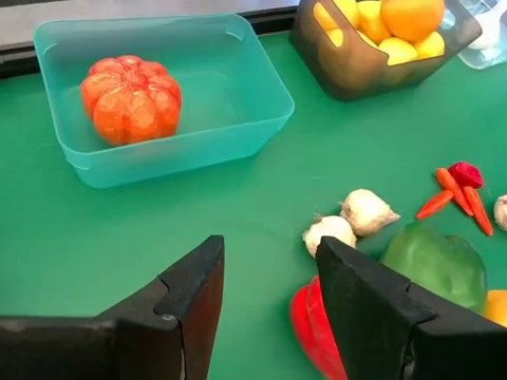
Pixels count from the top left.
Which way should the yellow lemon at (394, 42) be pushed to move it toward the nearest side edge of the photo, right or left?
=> Right.
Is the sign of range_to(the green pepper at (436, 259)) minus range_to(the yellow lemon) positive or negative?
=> Negative.
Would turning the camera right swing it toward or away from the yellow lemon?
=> Toward.
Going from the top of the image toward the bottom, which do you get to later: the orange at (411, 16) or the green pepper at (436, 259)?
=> The green pepper.
